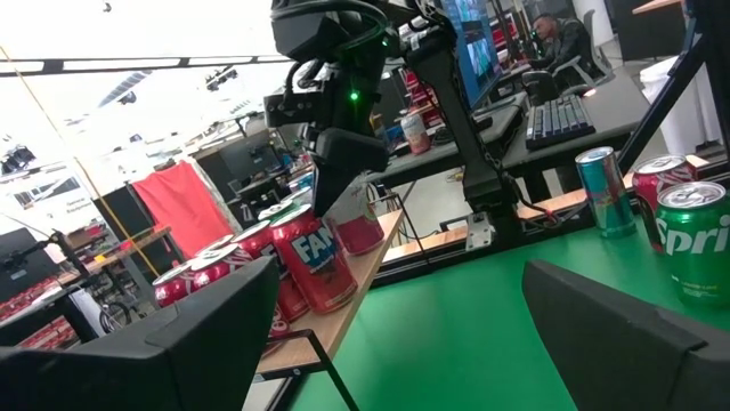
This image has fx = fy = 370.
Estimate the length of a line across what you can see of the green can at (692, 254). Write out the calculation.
Physical size ≈ 12.9 cm
Edge pixels: (692, 183), (692, 301)
Size in the image = 301 - 183 = 118 px
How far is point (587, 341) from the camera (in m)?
0.080
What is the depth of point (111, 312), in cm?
311.8
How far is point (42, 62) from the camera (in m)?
2.500
